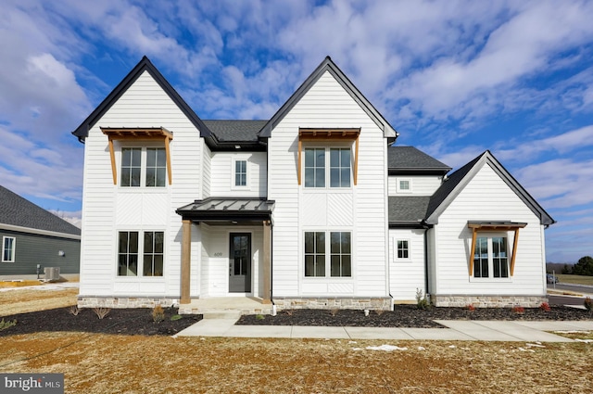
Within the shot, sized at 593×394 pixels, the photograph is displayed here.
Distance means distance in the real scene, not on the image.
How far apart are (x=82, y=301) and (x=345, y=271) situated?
1008 cm

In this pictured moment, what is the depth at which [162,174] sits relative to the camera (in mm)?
14398

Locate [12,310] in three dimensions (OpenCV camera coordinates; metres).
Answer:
(-10.57, 4.21, 13.52)

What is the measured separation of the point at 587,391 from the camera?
5820 millimetres

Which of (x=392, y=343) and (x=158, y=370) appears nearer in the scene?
(x=158, y=370)

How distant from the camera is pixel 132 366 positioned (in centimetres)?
679

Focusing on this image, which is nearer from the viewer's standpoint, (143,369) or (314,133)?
(143,369)

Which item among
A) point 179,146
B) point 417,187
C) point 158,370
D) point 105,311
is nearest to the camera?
point 158,370

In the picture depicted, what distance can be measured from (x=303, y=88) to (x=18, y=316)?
12.9 metres

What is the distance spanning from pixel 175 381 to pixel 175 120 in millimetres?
10879

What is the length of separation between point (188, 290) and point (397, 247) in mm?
8650

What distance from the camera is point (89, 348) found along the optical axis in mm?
8148

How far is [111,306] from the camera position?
13742mm

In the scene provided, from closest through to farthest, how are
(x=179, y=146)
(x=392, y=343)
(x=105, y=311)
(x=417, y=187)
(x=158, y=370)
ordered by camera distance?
(x=158, y=370) → (x=392, y=343) → (x=105, y=311) → (x=179, y=146) → (x=417, y=187)

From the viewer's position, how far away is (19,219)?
26.0 meters

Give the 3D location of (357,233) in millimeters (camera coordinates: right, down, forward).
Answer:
(2353, 1401, 14094)

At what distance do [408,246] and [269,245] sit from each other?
629 cm

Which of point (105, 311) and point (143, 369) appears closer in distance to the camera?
point (143, 369)

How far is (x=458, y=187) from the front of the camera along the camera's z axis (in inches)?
591

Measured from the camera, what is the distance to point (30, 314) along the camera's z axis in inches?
489

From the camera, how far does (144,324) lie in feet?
35.9

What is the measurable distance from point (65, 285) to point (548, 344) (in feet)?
85.9

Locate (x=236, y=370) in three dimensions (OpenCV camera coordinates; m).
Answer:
(-1.08, 3.14, 6.59)
